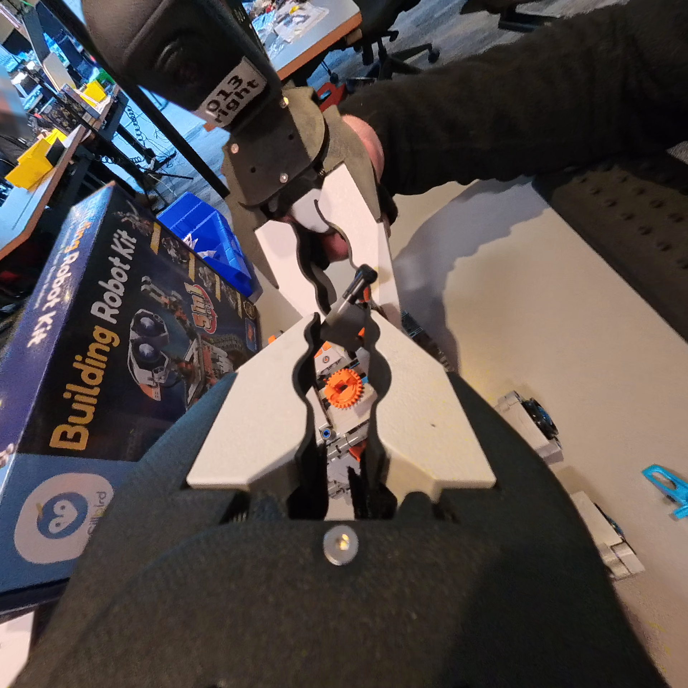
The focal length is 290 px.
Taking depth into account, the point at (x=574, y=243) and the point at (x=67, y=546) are 46.0 cm apart.
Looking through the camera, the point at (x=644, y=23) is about 21.2 cm away.
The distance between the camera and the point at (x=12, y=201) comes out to 193.9 cm.
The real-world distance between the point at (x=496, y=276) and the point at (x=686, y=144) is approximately 20.3 cm.
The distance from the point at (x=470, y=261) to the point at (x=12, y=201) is 298.9 cm.
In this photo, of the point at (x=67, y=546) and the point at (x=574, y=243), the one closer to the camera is the point at (x=67, y=546).
